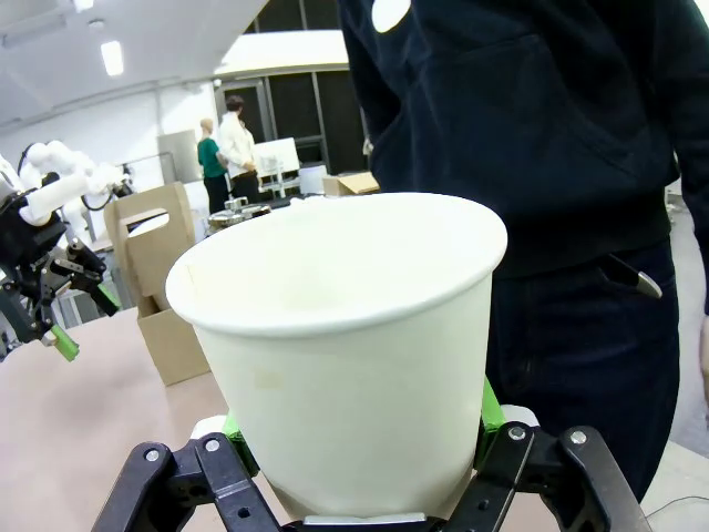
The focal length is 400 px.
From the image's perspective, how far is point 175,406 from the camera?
39.9 centimetres

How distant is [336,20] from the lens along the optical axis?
6010 millimetres

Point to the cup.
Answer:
[352, 345]

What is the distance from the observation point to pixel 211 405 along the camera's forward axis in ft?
1.299

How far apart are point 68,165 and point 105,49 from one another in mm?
2428

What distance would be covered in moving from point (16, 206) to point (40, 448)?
0.266 metres

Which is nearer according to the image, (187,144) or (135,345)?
(135,345)

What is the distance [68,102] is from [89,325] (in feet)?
19.166

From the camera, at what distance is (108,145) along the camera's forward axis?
5111 millimetres

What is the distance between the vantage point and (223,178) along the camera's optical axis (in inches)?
168.61

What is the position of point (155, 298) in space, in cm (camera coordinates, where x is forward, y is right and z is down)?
(52.0, -28.0, 3.4)

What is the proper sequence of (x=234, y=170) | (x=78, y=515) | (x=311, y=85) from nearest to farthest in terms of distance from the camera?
1. (x=78, y=515)
2. (x=234, y=170)
3. (x=311, y=85)

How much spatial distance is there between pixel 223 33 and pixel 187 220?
4371 mm

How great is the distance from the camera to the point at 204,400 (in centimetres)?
40.6

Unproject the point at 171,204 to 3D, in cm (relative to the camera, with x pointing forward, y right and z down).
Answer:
(48.0, -23.7, -9.1)

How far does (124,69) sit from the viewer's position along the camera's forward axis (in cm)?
395.8

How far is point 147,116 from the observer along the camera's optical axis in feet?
17.441

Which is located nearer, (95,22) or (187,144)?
(95,22)
